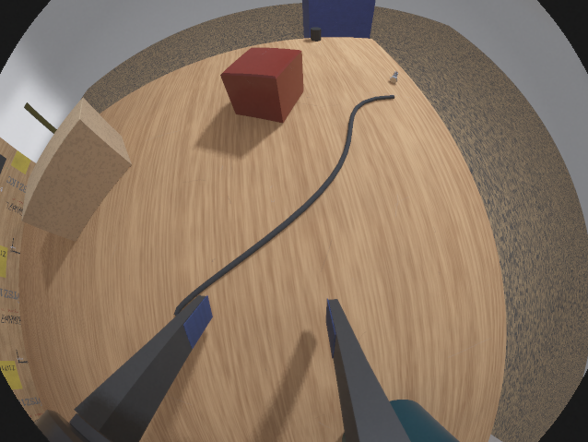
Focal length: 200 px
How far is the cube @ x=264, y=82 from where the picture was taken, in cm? Approximately 13.7 centimeters
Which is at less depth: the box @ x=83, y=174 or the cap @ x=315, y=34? The box
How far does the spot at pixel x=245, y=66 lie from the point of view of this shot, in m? Approximately 0.138 meters
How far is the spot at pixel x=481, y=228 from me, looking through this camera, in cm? Approximately 13.7 centimeters
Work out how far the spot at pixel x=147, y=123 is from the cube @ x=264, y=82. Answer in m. Approximately 0.191 meters
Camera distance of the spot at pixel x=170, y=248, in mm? Approximately 151 millimeters
